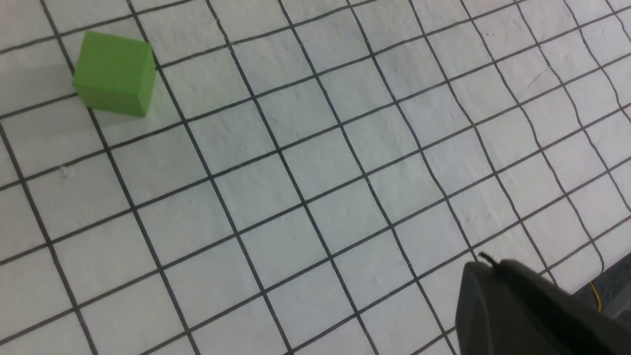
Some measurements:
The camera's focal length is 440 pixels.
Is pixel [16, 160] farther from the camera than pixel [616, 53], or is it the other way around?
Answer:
pixel [616, 53]
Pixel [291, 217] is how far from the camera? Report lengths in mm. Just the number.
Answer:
287
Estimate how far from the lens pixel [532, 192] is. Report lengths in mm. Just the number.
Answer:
337
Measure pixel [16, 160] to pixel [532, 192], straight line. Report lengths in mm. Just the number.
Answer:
344
